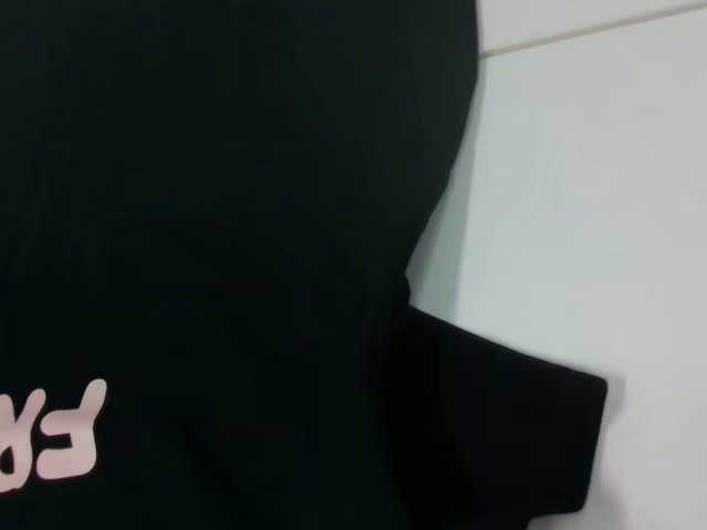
- distance from camera to the point at (265,502)?
1: 0.260m 2: 0.389m
- 1
- which of the point at (518,168) and the point at (343,50) does the camera see from farther away
1: the point at (518,168) 2: the point at (343,50)
- 2
- The point at (12,419) and the point at (597,328): which is further from the camera?
1: the point at (597,328) 2: the point at (12,419)
- 2
- Could you check if the point at (630,74) is closer to the camera than 0.2m?
1: Yes 2: No
- 2
- What's the distance to the point at (194,401) from the camera position?
1: 0.066m 2: 0.297m 3: 0.140m
- 2
